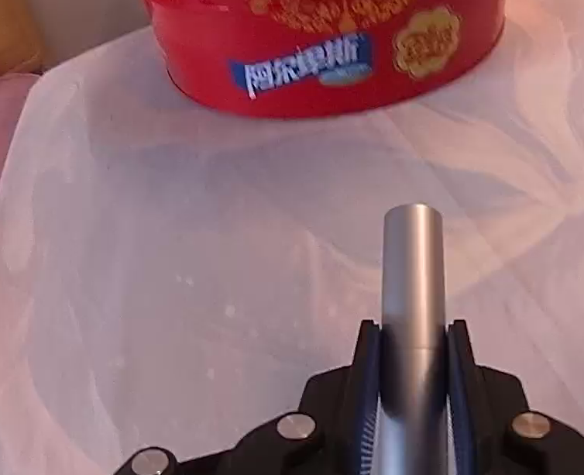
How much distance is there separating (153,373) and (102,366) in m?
0.03

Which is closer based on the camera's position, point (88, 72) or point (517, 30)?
point (517, 30)

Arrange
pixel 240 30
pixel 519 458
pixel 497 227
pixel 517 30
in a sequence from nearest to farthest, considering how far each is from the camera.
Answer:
pixel 519 458, pixel 497 227, pixel 240 30, pixel 517 30

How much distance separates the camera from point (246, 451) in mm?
74

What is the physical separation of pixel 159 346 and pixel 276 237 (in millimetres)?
75

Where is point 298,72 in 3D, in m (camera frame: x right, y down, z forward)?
(0.001, -0.086, 0.239)

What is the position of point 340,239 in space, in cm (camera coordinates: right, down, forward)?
(2.2, 0.1, 21.5)

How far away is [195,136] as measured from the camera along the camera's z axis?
0.920 ft

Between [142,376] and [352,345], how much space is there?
94 millimetres

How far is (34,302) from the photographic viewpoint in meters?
0.24

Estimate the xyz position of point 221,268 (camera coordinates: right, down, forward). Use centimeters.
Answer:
(-3.4, 1.4, 22.1)

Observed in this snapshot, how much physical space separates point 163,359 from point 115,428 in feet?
0.13

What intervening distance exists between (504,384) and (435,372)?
2.4 cm

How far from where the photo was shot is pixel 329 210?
0.741ft

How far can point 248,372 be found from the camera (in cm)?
18.9

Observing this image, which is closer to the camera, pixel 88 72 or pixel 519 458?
pixel 519 458

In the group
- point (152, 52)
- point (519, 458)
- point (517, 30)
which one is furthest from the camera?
point (152, 52)

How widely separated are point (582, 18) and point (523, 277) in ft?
0.79

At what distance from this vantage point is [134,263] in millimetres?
235

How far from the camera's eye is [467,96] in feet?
0.83

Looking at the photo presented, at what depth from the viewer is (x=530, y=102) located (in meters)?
0.24

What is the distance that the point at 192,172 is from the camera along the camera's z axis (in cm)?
26.3

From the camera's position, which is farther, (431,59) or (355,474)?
(431,59)
